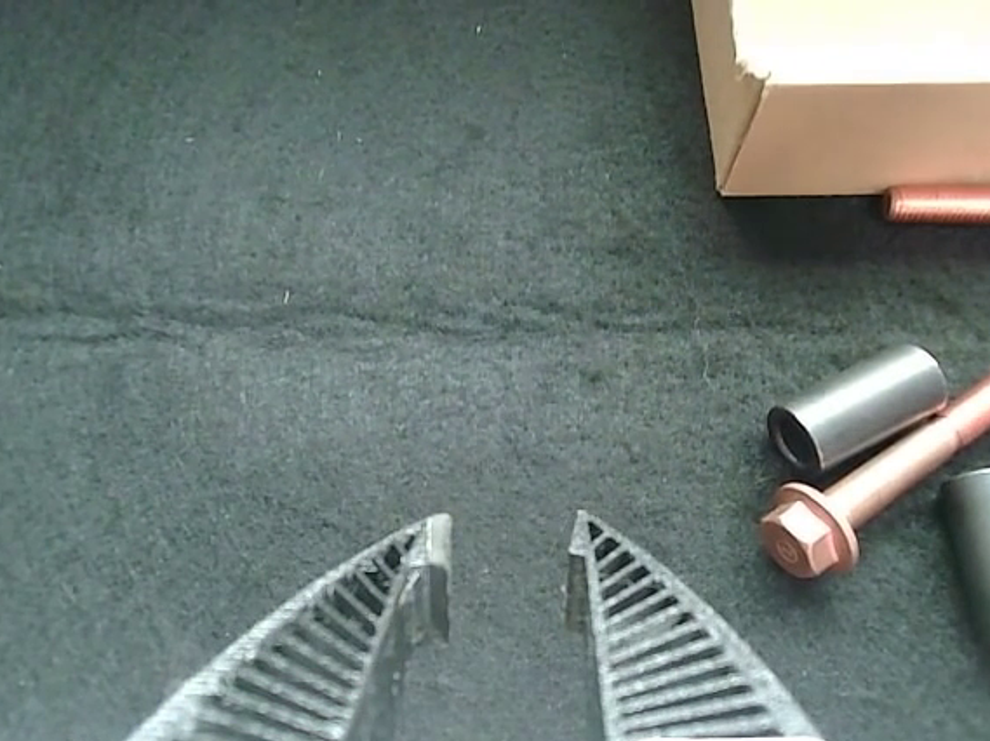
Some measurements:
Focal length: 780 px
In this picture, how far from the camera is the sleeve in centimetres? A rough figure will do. 16 cm or so.
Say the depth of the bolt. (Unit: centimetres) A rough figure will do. 16 cm from the camera.
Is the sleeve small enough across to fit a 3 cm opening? yes
